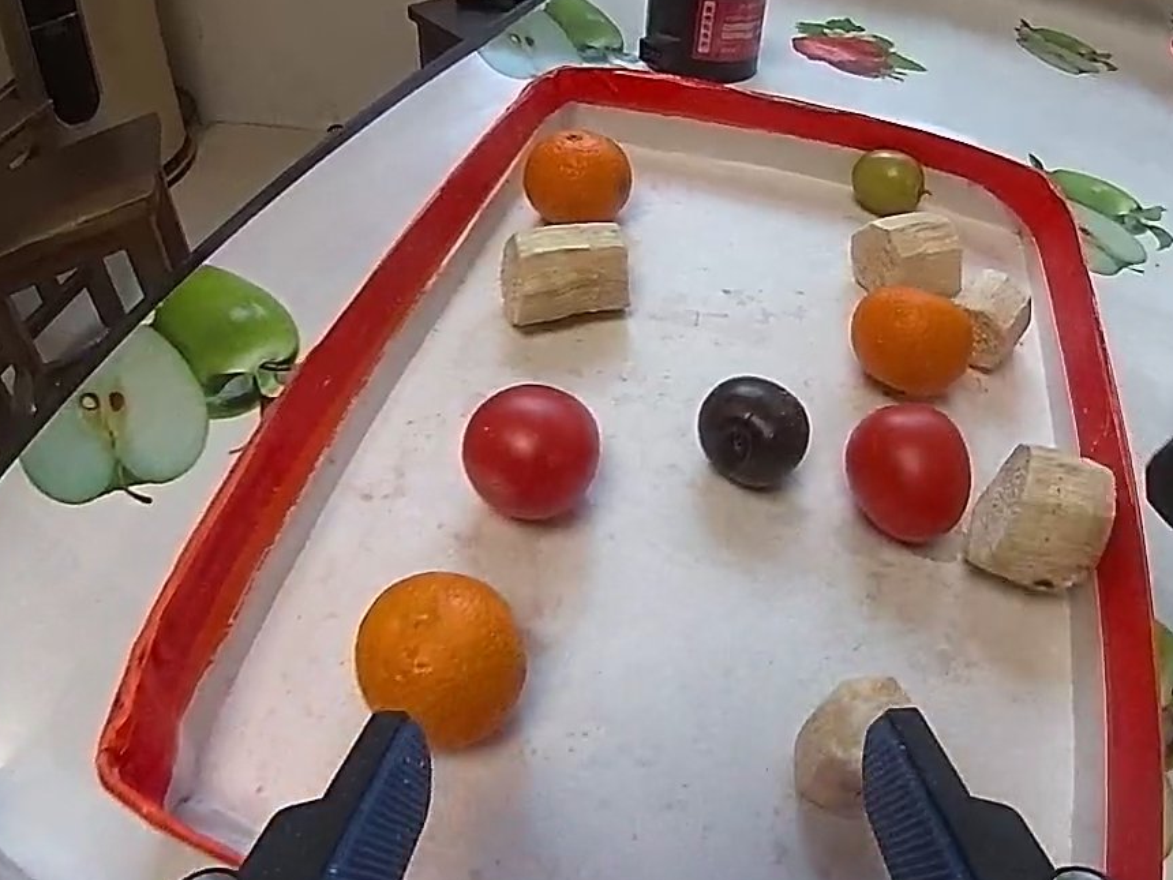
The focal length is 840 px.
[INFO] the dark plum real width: 2.8 cm
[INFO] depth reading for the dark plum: 20.1 cm
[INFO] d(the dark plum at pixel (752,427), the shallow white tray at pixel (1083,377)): 11.1 cm
